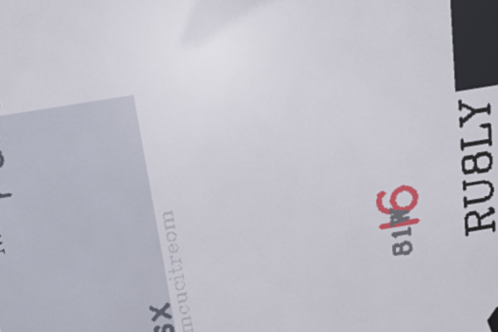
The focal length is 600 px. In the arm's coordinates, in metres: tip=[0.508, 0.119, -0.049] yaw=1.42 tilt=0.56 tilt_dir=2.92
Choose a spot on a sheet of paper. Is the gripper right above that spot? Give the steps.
Sheet of paper: at (214, 132)
Spot straight below the gripper: (221, 238)
Error right in the image ≈ -0.002 m
Error up in the image ≈ 0.030 m
Image right, in the arm's axes = (cos(yaw), sin(yaw)) = (cos(1.42), sin(1.42)) = (0.150, 0.989)
Image up, in the arm's axes = (-sin(yaw), cos(yaw)) = (-0.989, 0.150)
Move = error right × image right + error up × image up = -0.002 × (0.150, 0.989) + 0.030 × (-0.989, 0.150) = (-0.030, 0.003) m
New position = tip + move = (0.508, 0.119) + (-0.030, 0.003) = (0.478, 0.122) m
Length of the move = √((-0.030)² + 0.003²) = 0.030 m
Lined up (within 0.02 m)? 0.030 ≥ 0.02, so no
